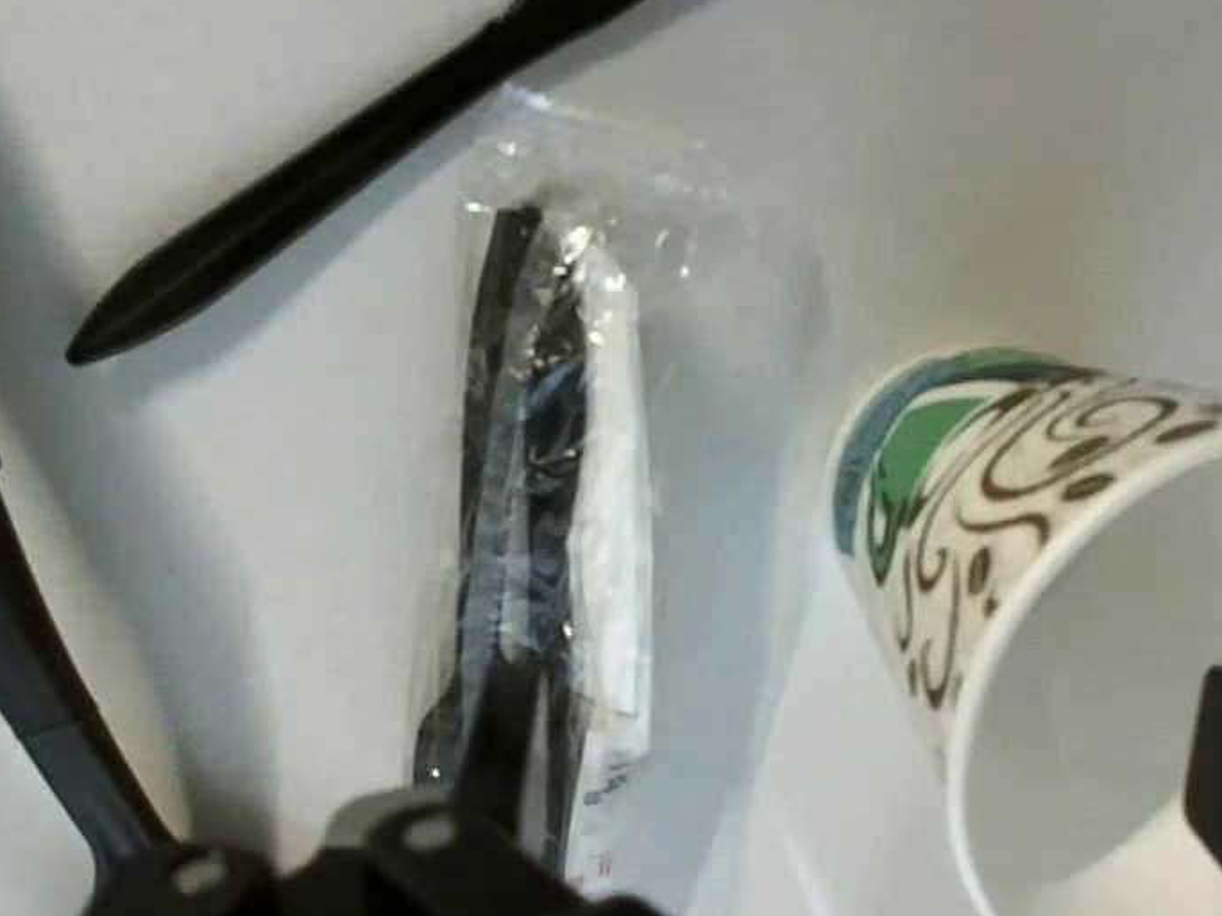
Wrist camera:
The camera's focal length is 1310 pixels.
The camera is 258 mm above the table.
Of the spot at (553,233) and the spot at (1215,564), the spot at (1215,564) is higher.
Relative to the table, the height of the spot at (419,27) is 0 mm.
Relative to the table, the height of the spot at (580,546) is 26 mm.
